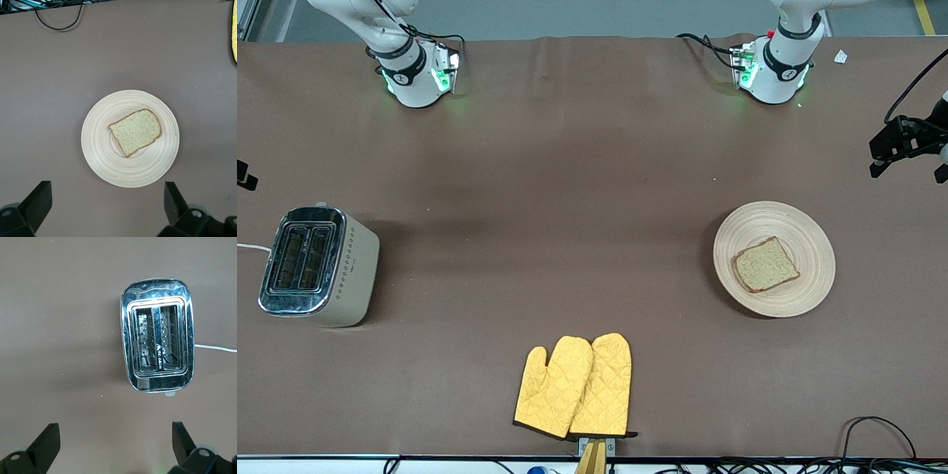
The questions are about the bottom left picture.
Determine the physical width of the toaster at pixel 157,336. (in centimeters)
Looks like 15.4 centimeters.
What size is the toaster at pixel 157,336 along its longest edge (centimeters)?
I'd say 24.6 centimeters.
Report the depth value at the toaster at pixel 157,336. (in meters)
Maybe 0.409 meters.
